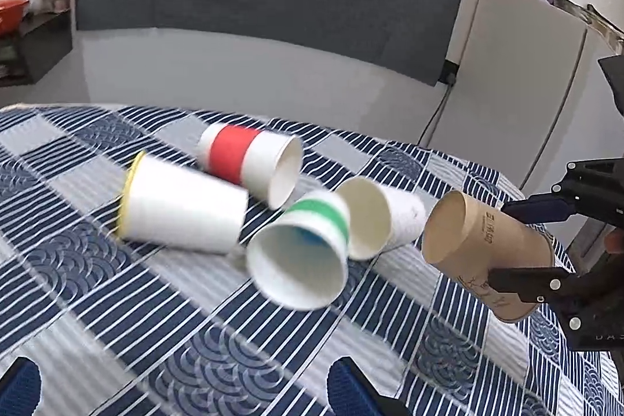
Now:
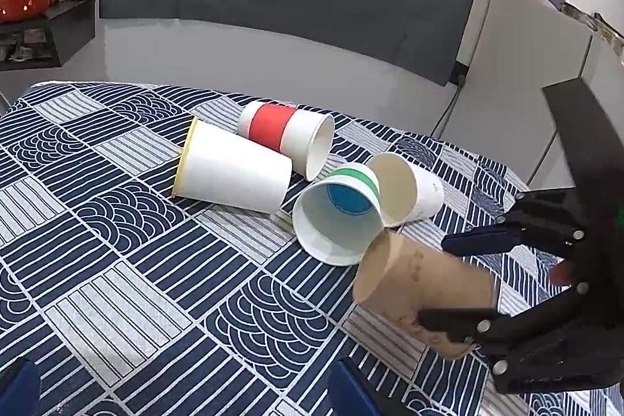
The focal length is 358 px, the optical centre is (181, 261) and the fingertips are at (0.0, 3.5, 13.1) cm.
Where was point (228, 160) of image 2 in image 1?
[176, 198]
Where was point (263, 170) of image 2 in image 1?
[216, 207]
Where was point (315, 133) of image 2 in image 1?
[278, 159]
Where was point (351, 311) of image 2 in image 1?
[311, 361]
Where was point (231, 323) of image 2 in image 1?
[174, 380]
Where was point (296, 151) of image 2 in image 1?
[258, 180]
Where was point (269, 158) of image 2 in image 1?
[222, 193]
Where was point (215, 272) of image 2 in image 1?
[161, 323]
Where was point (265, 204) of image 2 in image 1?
[219, 243]
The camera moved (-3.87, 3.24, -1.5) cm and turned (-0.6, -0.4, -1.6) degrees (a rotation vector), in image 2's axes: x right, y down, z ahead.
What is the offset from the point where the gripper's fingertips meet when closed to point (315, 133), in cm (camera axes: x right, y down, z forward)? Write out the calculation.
In image 1: (278, 159)
Lens distortion: too large to triangulate
Depth ≈ 30.4 cm
Right of the camera ≈ 12.6 cm
Down from the camera ≈ -12.0 cm
Offset = (right, down, depth) − fingertips = (12.6, -12.0, 30.4) − (0.0, 3.5, 13.1) = (12.6, -15.5, 17.3) cm
Between the fingers? no
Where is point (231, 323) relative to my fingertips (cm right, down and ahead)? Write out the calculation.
In image 1: (174, 380)
Lens distortion: small
Corrected for the turn = (174, 380) rotated by (0.6, 0.4, 1.6) degrees = (173, 376)
Parallax in x = 173 − 231 = -58 px
Pixels from centre = 173 − 181 = -8 px
Depth = (focal length × move right − pixels from centre × move ahead) ÷ parallax = (358 × (-3.87) − (-8) × (-1.5)) ÷ (-58) = (-1385.46 − 12) ÷ (-58) = -1397.46 ÷ (-58) = 24.1 cm
Right of the camera = (x − centre x) × depth ÷ focal length = (231 − 181) × 24.1 ÷ 358 = 3.4 cm
Down from the camera = (y − centre y) × depth ÷ focal length = (323 − 261) × 24.1 ÷ 358 = 4.2 cm
Offset = (right, down, depth) − fingertips = (3.4, 4.2, 24.1) − (0.0, 3.5, 13.1) = (3.4, 0.7, 11.0) cm
Between the fingers? no
